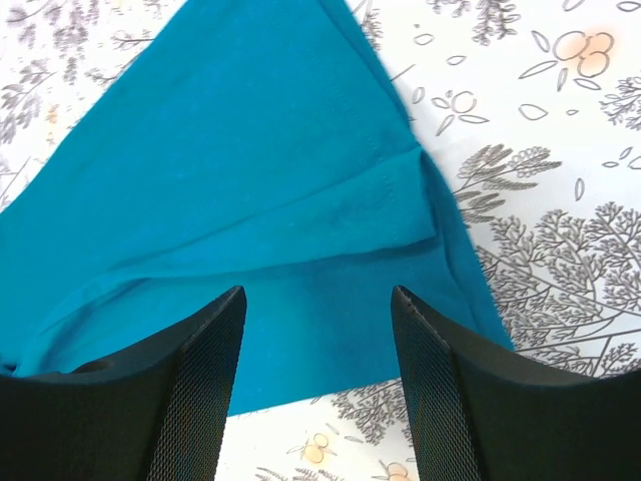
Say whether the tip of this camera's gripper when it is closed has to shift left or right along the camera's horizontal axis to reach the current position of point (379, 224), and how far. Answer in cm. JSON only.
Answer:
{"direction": "right", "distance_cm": 2.6}

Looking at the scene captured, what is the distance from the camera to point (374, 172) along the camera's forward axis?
0.539 ft

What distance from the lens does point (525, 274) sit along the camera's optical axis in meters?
0.148

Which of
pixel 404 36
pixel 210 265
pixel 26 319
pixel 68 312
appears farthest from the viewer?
pixel 26 319

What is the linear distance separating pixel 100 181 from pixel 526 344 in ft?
0.822

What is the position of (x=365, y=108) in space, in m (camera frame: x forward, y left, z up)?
(0.163, -0.018, 0.056)

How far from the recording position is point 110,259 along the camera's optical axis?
25.5cm

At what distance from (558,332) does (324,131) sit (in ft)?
0.405

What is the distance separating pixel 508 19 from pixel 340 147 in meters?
0.077

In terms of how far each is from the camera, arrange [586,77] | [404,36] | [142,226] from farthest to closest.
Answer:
[142,226]
[404,36]
[586,77]

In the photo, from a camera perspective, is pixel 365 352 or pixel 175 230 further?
pixel 175 230

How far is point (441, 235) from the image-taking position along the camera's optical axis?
0.521 feet

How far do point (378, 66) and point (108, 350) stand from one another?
0.255m

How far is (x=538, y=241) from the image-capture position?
14.4 centimetres

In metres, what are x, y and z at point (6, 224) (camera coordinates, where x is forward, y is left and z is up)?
(0.304, 0.246, 0.016)

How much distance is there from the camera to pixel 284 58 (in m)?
0.175

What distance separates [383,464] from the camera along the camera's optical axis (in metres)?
0.192

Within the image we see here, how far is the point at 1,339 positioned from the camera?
33.9 cm

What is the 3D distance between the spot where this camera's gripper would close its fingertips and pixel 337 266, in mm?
37

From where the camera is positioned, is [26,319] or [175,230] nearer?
[175,230]

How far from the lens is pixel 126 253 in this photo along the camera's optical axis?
0.247 meters

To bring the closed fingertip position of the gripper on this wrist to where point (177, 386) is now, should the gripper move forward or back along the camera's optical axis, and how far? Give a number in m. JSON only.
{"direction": "back", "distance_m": 0.069}

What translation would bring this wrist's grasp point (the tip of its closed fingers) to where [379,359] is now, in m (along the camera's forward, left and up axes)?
(0.033, -0.028, -0.034)

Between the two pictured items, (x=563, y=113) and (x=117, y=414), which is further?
(x=563, y=113)

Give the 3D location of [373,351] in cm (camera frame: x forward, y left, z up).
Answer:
(18.3, -2.4, -4.9)

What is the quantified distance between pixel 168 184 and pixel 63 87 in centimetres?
11.3

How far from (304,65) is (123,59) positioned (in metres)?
0.124
